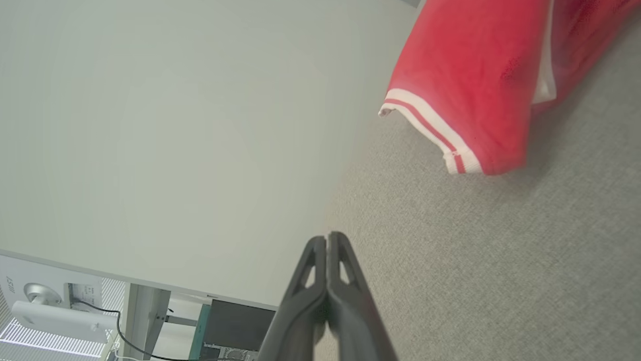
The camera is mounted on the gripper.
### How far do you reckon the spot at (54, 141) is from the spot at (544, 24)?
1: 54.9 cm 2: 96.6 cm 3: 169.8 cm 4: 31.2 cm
2: 96.6 cm

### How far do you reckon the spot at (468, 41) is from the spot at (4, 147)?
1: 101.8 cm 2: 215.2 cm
1: 101.8 cm

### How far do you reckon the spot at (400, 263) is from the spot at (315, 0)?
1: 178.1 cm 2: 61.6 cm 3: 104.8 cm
2: 61.6 cm

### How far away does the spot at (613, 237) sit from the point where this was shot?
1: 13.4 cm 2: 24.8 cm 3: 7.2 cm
1: 13.4 cm

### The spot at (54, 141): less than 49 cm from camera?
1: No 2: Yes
1: No

